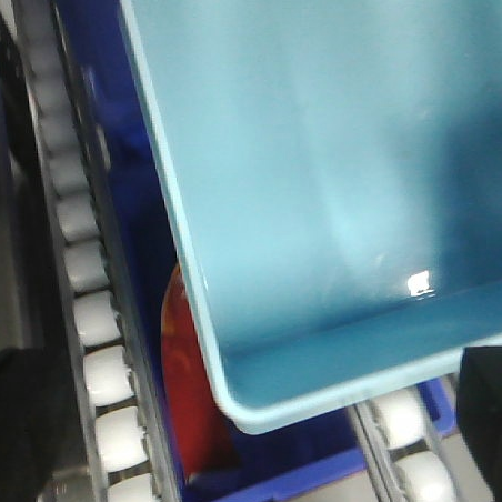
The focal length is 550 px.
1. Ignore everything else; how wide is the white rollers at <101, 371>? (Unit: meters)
It measures about 0.024 meters.
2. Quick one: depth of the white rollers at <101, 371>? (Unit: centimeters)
Roughly 30.9 centimeters from the viewpoint.
